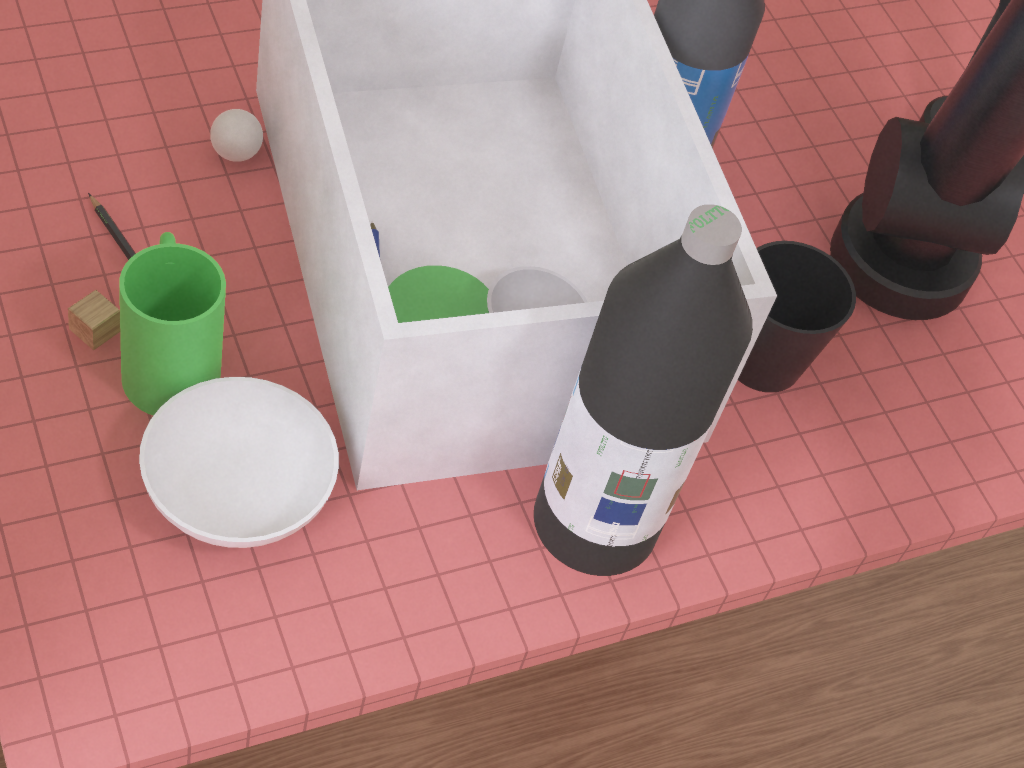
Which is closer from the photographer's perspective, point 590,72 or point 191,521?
point 191,521

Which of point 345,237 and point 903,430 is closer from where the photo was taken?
point 345,237

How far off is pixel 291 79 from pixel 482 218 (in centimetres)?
19.3

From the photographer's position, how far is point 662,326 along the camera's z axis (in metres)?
0.956

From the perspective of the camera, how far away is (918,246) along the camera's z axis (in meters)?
1.300

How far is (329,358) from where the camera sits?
1.196 metres

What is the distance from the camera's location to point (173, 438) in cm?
113.7

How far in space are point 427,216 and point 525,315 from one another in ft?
0.922

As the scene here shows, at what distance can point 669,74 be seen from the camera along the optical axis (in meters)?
1.202

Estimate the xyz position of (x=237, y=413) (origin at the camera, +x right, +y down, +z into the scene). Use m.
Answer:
(-0.187, 0.020, 1.159)

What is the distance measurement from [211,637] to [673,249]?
38.6cm

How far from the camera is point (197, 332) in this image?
1.098 m

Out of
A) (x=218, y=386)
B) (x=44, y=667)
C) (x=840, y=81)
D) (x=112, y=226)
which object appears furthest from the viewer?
(x=840, y=81)

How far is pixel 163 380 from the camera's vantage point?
113.0 cm

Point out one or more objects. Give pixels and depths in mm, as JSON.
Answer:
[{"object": "cup", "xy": [801, 306], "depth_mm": 1272}, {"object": "ball", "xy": [236, 135], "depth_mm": 1282}]

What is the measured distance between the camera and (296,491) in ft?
3.743

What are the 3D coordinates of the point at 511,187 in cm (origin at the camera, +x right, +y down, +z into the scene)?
(0.0, -15.5, 134.2)

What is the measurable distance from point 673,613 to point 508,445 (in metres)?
0.159
